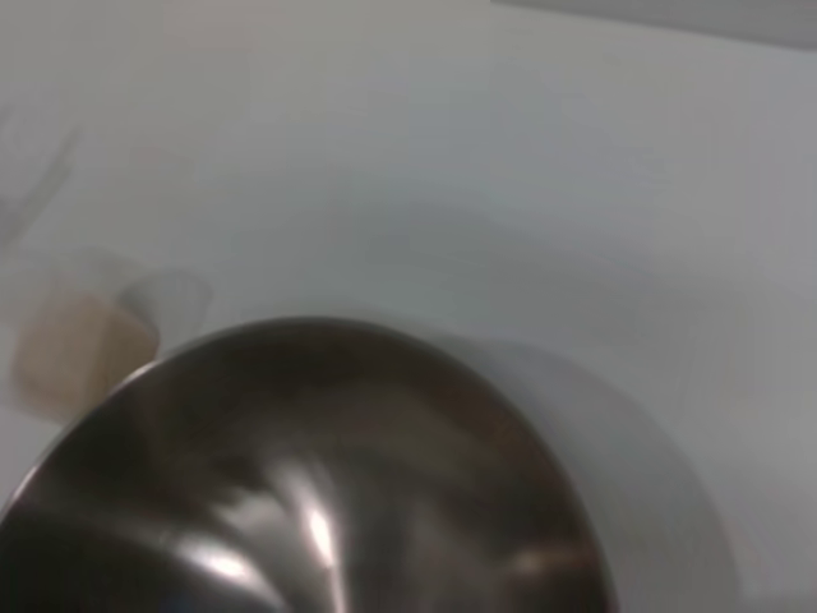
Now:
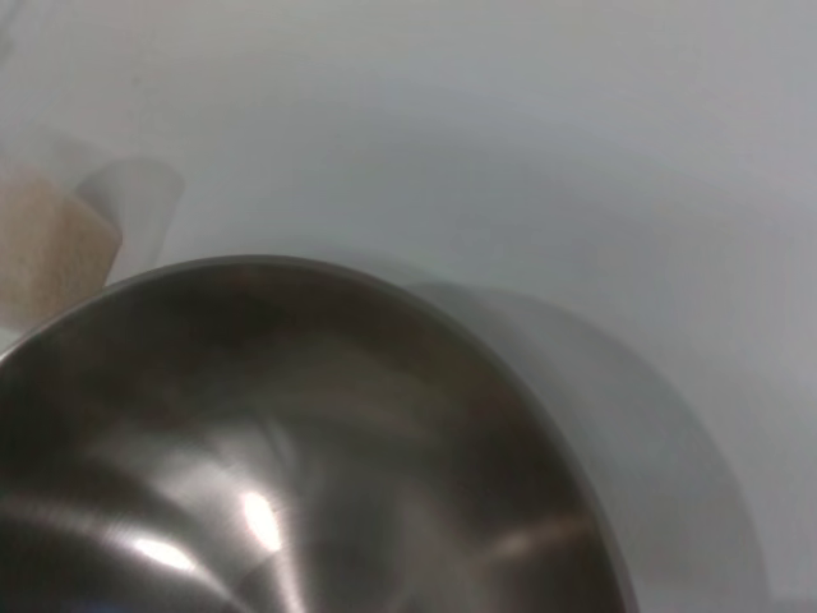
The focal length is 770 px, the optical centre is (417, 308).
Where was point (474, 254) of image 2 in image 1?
[464, 348]
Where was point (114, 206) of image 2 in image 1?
[151, 316]
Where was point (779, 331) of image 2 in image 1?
[728, 408]
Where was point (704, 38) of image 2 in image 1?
[652, 158]
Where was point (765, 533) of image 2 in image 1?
[725, 587]
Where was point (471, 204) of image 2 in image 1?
[460, 305]
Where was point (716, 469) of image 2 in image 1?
[681, 532]
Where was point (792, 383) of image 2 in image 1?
[742, 453]
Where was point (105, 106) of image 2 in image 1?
[142, 229]
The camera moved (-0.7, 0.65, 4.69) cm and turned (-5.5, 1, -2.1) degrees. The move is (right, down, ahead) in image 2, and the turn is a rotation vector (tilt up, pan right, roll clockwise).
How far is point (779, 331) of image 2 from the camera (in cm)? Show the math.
Same point in image 1: (728, 408)
Lens distortion: small
With the camera's turn undone = (728, 408) rotated by (5.5, -1, 2.1) degrees = (707, 344)
Disparity in x = 707 - 779 = -72 px
Pixels from centre = 707 - 417 = 290 px
Depth = (focal length * move right - pixels from centre * move ahead) / disparity = (770 * (-0.7) - 290 * 4.69) / (-72) = (-539 - 1360.1) / (-72) = -1899.1 / (-72) = 26.4 cm
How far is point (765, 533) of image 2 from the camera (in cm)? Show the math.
Same point in image 1: (725, 587)
Lens distortion: small
With the camera's turn undone = (725, 587) rotated by (5.5, -1, 2.1) degrees = (692, 515)
Disparity in x = 692 - 765 = -73 px
Pixels from centre = 692 - 417 = 275 px
Depth = (focal length * move right - pixels from centre * move ahead) / disparity = (770 * (-0.7) - 275 * 4.69) / (-73) = (-539 - 1289.75) / (-73) = -1828.75 / (-73) = 25.1 cm
